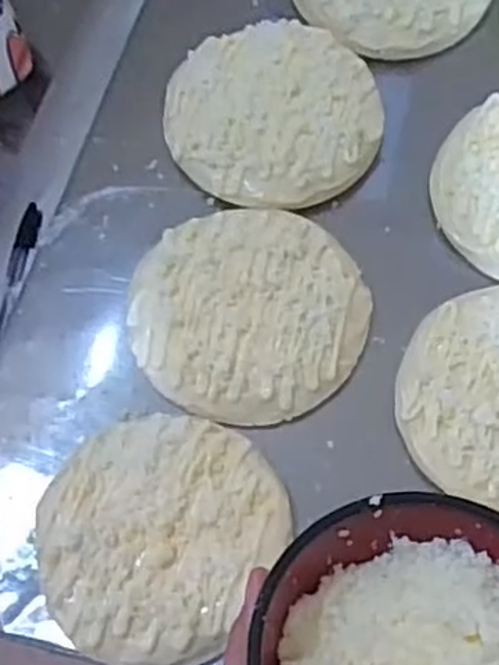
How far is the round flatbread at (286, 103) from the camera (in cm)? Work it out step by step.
Edge pixels: (162, 114), (384, 114)
Real span ≈ 15.4 cm
Apparent span = 384 − 162 = 222 px
Focal length ≈ 820 px
Depth = focal length × real span ÷ apparent span = 820 × 15.4 ÷ 222 = 56.9 cm
